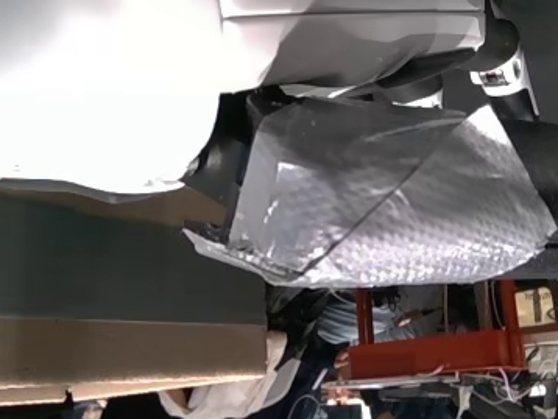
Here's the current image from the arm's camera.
Please report how much more distance separates the camera from the surface at (552, 363) than from the surface at (10, 256). Give it in cm. Return JSON.
=> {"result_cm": 135.7}
Does the surface at (497, 408) or the surface at (36, 221) sit farther from the camera? Return JSON.
=> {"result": "surface at (497, 408)"}
Distance of the surface at (83, 321) from the lens, in cm? Return JSON.
=> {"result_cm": 24.0}
I need the actual distance from the surface at (552, 363) to the surface at (10, 256), not the on-screen one. Give it in cm. Return JSON.
=> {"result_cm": 163.1}
Which sits in front relative to the camera, the surface at (113, 271) or the surface at (412, 373)? Return JSON.
=> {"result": "surface at (113, 271)"}
How far is the surface at (83, 321) to the surface at (113, 271), in cm? Return JSON.
=> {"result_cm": 2.2}
